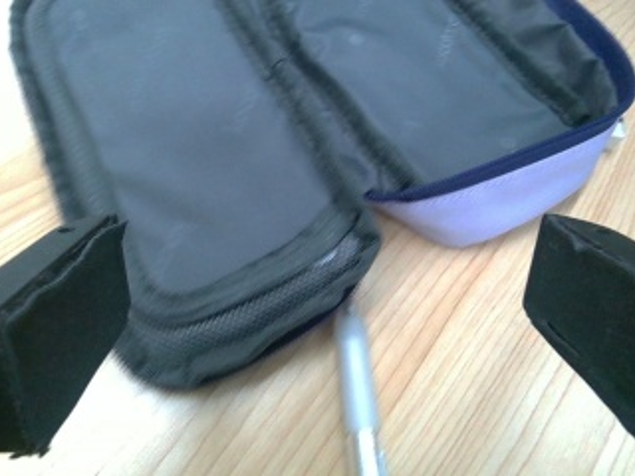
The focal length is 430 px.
Estimate how far from the lens the silver pen at pixel 358,391 is. Use cm. A rough figure will do. Just the number.
Answer:
15
whats closer to the camera the point at 96,26 or the point at 217,219
Answer:
point at 217,219
Estimate depth: the case at pixel 207,169. Use cm. A rough figure will do. Just the number.
Answer:
16
Tell me how far into the scene the point at 251,238 sits, measured from the camera. Use cm. A rough figure will do. Just the number.
Answer:
15
Range to the point at 520,344 (cm)? A rough figure will do. Just the number.
Answer:
17
